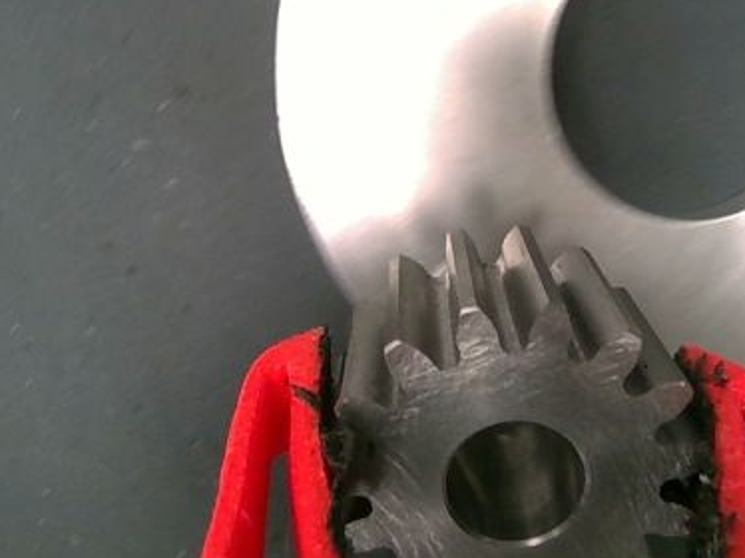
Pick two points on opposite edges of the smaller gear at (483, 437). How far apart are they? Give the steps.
True size ≈ 3.4 cm
Edges: (357, 446), (675, 424)
Size in the image = √((675 - 357)² + (446 - 424)²) = 319 px
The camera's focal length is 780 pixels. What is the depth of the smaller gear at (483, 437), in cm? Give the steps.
Depth = focal length × true size / size in the image = 780 × 3.4 / 319 = 8.3 cm
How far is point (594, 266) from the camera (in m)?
0.097
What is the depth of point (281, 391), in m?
0.082
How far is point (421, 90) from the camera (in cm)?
13.0
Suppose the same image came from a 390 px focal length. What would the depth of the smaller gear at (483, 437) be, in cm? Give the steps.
Depth = focal length × true size / size in the image = 390 × 3.4 / 319 = 4.2 cm
